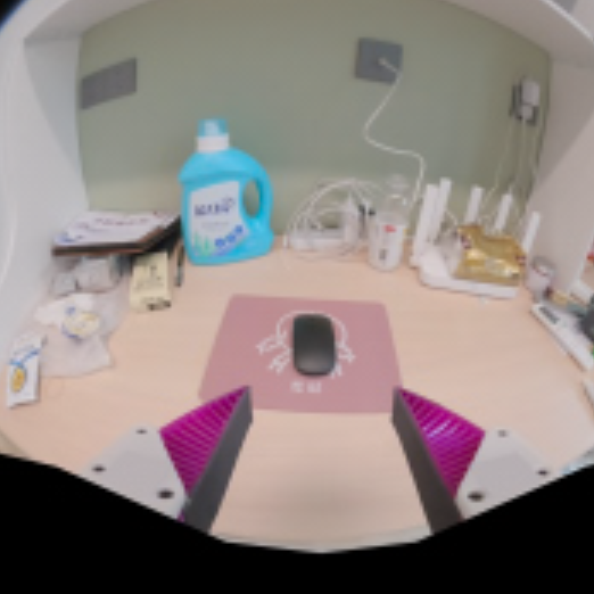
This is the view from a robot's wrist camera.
Need the farther of the spot at pixel (141, 138) and the spot at pixel (93, 305) from the camera. Tell me briefly. Answer: The spot at pixel (141, 138), it's more distant.
Check whether the distance from the camera to the spot at pixel (486, 199) is below 870 mm. True or false? Answer: true
How far is the spot at pixel (534, 267) from where the picture was taken? Answer in mm. Tell me briefly. Answer: Roughly 505 mm.
How far is the spot at pixel (145, 80) located from the spot at pixel (486, 199)? Answer in mm. Tell me briefly. Answer: It's about 843 mm.
Distance of the spot at pixel (134, 73) from the lens? Answer in mm. Tell me briefly. Answer: Maybe 424 mm.
Please report the distance between the lens and the spot at pixel (145, 80). Answer in mm. Tell me briefly. Answer: The camera is 442 mm from the spot at pixel (145, 80).
How far from the spot at pixel (534, 267) is the spot at pixel (93, 305)? Answer in mm. Tell me briefly. Answer: roughly 888 mm
